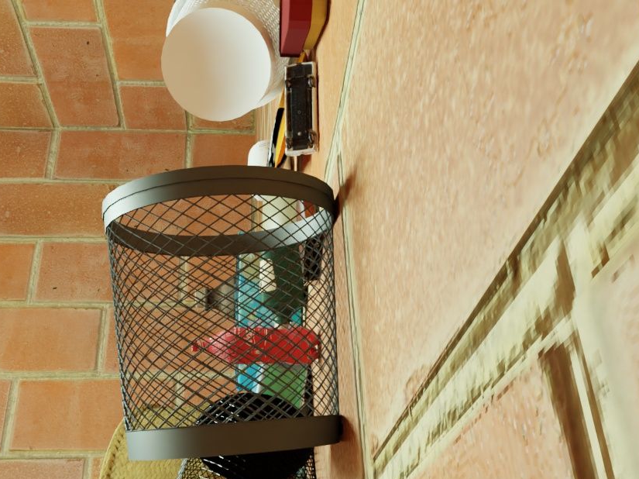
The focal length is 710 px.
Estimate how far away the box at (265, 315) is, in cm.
101.1
